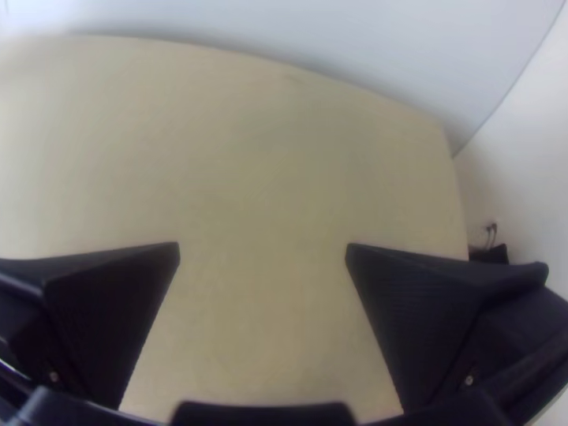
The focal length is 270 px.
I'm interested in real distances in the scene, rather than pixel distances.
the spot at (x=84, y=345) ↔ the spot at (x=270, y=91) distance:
0.41 m
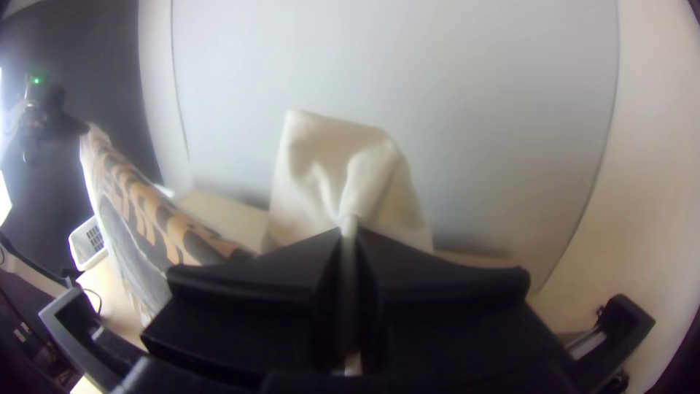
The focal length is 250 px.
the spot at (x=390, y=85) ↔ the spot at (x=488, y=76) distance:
0.28 m
